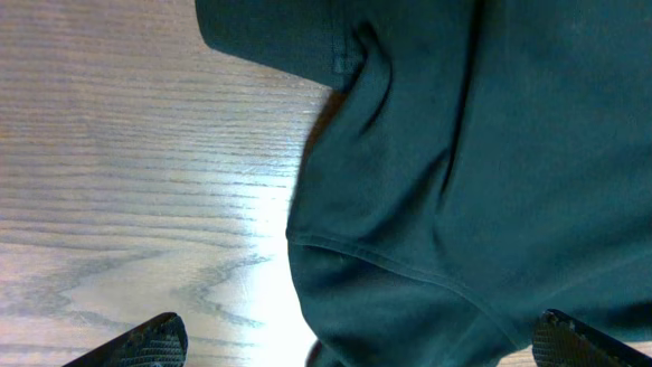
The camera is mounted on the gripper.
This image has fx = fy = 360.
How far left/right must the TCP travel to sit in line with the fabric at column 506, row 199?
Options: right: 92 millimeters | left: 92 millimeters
right: 92 millimeters
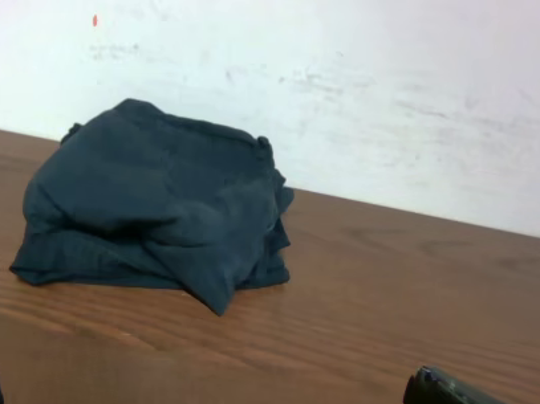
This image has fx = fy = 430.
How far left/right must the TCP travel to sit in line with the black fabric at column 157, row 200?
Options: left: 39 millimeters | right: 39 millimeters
left: 39 millimeters
